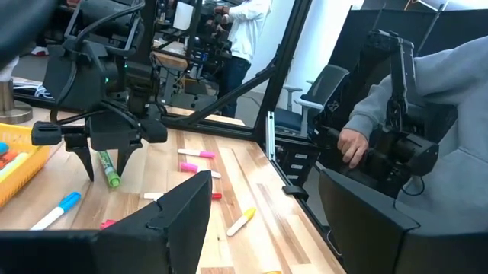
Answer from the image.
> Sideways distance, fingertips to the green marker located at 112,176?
Left: 9.2 in
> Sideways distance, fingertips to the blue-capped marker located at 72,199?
Left: 10.2 in
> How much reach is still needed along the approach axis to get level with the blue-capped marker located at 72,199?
About 7.9 in
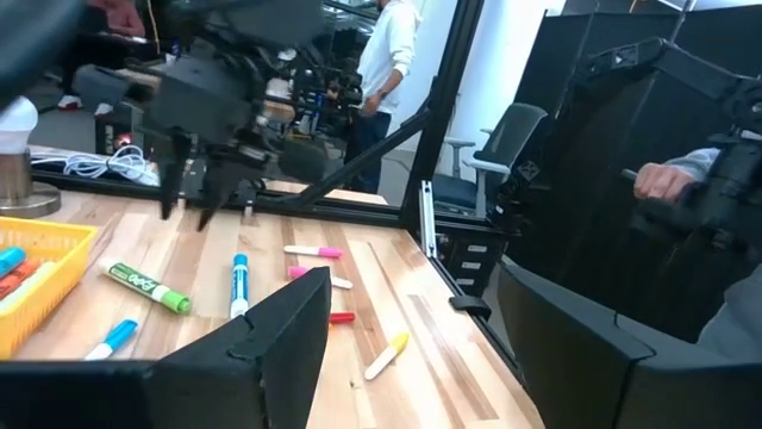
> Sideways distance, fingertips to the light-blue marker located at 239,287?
Left: 7.0 in
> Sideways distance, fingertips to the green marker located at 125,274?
Left: 11.6 in
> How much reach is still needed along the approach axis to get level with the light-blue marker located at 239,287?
About 11.7 in
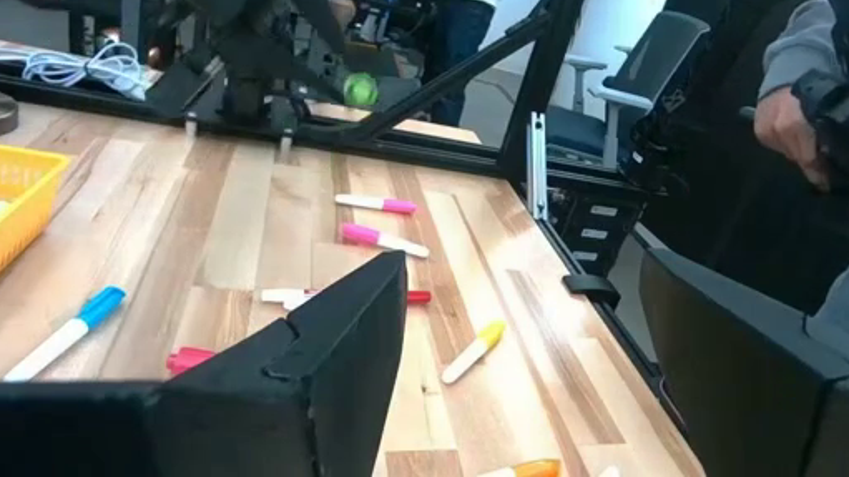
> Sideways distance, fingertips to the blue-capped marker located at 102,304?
Left: 10.1 in
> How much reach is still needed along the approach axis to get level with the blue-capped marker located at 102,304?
About 7.9 in
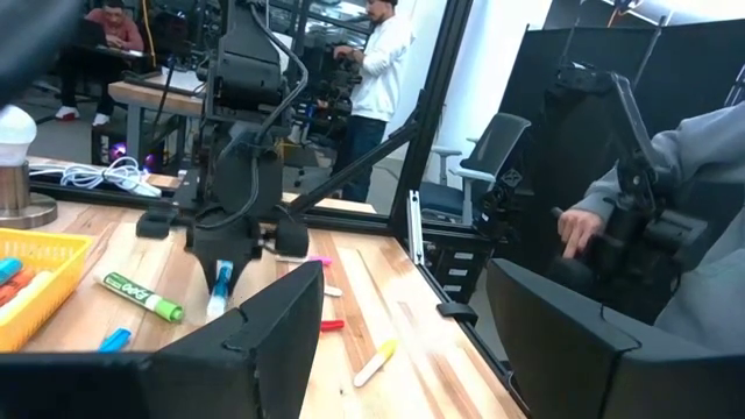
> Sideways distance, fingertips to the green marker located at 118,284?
Left: 11.8 in
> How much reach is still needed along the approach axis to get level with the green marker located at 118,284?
About 10.6 in
